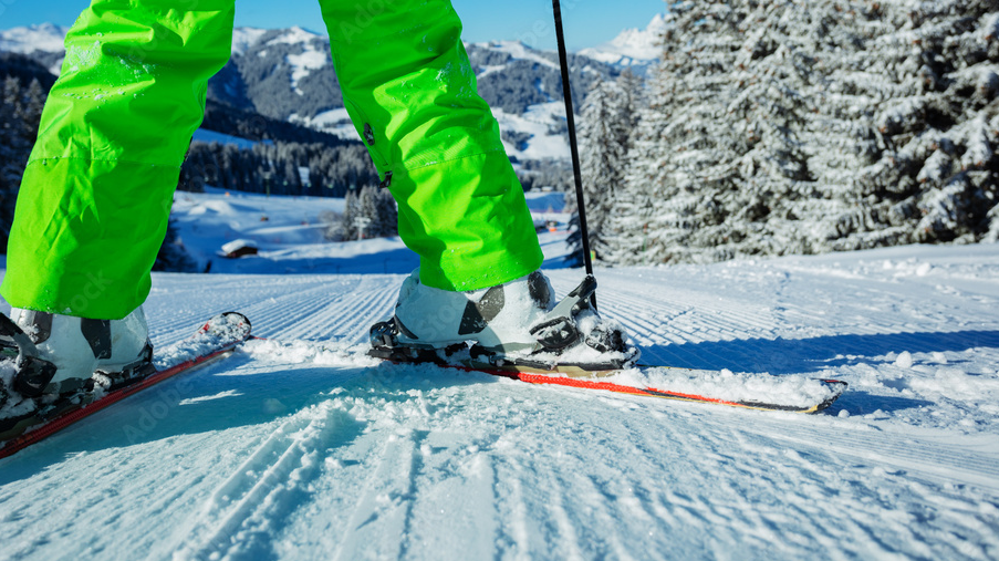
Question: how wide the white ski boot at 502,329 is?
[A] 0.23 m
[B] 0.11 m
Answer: [B]

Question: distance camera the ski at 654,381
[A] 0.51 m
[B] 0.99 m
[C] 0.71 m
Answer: [C]

